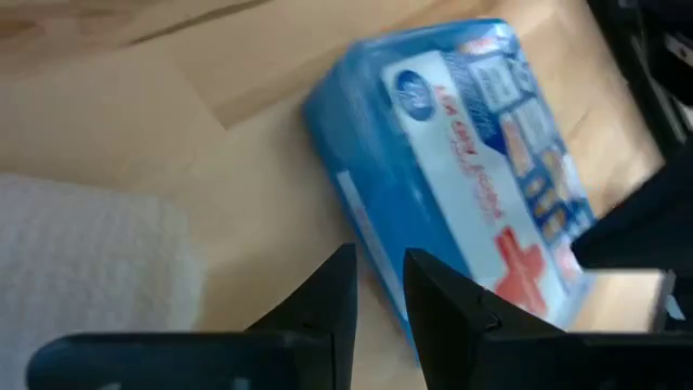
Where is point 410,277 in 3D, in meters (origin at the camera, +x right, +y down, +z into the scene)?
(0.016, 0.021, 0.091)

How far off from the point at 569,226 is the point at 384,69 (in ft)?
0.40

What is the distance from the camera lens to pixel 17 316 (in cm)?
9.8

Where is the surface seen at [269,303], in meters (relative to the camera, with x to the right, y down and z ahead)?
(-0.032, 0.041, 0.138)

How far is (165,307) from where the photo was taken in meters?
0.12

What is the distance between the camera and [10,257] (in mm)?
100

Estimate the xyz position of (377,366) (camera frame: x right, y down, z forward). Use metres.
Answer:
(0.013, 0.076, 0.159)

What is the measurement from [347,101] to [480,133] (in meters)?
0.06

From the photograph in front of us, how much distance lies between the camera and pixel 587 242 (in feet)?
0.45

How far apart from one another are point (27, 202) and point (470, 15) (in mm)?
275

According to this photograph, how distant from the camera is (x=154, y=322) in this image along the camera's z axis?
116 millimetres

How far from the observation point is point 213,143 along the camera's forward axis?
138 mm

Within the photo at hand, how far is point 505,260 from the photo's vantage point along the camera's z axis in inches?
5.66

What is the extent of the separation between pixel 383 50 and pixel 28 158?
12.2cm

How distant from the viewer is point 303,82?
0.17 m

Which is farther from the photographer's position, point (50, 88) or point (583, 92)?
point (583, 92)

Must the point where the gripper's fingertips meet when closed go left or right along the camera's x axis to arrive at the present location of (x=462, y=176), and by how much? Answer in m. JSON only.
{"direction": "right", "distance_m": 0.035}

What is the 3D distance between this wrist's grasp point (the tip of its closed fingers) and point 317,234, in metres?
0.05

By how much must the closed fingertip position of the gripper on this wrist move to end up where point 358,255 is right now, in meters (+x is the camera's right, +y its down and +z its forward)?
(-0.006, 0.007, 0.055)

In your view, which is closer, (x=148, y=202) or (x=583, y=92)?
(x=148, y=202)

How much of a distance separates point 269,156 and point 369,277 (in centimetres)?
7.2

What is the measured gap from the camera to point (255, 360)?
0.04 meters

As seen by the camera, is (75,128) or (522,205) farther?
(522,205)

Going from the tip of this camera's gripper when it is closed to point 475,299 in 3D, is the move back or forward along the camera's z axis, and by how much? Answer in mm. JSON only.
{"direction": "back", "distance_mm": 40}

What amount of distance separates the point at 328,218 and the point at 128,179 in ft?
0.26

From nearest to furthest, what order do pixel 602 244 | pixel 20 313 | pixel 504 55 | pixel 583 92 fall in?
pixel 20 313, pixel 602 244, pixel 504 55, pixel 583 92

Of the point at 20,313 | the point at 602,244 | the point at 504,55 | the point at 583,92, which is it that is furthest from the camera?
the point at 583,92
